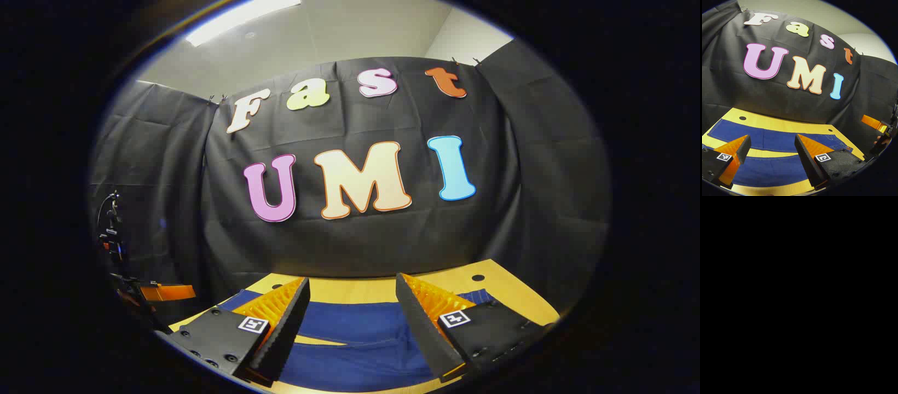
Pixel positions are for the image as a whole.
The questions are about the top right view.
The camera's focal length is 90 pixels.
range to the black cloth wall at pixel 709,81 - 354 millimetres
camera-nearest of the point at 727,155 and the jeans at pixel 774,139 - the point at 727,155
the yellow desk at pixel 780,123 distance from lens - 634 millimetres
depth gap the point at 771,113 vs the point at 744,117 - 177 millimetres
nearer the camera, the point at 715,115 or the point at 708,57 - the point at 708,57
depth of the point at 758,150 - 293 millimetres
the point at 708,71 z-depth - 327 millimetres
